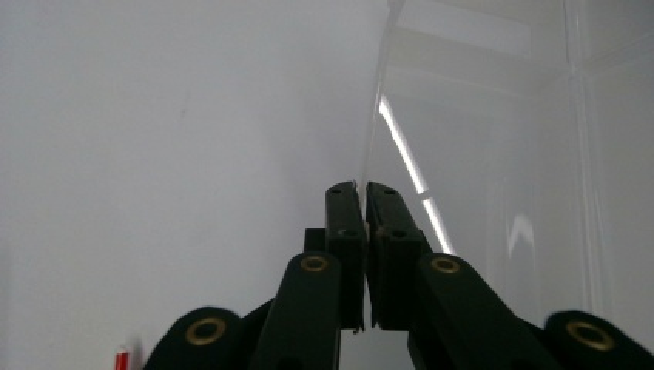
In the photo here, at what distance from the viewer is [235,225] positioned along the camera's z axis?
15.0cm

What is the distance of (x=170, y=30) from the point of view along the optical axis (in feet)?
0.611

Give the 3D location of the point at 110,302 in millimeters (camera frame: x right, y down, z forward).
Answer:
(-87, 47, 133)

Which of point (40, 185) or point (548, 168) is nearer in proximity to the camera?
point (40, 185)

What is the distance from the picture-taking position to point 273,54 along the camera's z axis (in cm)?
18.8

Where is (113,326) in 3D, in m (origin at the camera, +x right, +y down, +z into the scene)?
(-0.084, 0.056, 0.131)

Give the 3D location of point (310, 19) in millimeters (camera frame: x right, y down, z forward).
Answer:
(-9, -99, 201)

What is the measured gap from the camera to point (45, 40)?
174 millimetres

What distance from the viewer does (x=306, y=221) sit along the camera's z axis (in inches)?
6.08

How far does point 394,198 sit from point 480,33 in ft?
0.577

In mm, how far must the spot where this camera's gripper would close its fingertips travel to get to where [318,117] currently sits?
77

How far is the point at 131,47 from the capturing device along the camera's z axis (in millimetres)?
179

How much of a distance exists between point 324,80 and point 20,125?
0.486 feet

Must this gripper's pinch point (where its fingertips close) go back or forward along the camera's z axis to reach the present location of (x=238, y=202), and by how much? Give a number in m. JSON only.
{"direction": "forward", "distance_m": 0.042}

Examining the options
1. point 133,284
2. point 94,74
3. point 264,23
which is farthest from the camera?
point 264,23

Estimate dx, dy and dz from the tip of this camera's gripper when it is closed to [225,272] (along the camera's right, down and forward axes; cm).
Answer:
(-5.2, 3.1, 3.0)

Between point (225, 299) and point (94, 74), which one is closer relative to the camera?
point (225, 299)

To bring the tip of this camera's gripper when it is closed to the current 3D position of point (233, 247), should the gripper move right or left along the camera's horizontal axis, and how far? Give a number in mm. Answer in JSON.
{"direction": "left", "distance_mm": 49}

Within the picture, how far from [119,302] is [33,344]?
0.031m

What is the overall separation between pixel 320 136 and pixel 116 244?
10.4cm

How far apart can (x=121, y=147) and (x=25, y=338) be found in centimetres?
8.4

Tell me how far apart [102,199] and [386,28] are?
179 mm

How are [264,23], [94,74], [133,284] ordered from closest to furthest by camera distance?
[133,284] → [94,74] → [264,23]

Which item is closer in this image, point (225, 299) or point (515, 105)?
point (225, 299)

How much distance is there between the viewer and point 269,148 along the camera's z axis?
0.166 metres

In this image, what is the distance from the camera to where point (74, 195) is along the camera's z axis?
0.147 m

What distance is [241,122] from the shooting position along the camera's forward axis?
0.170 m
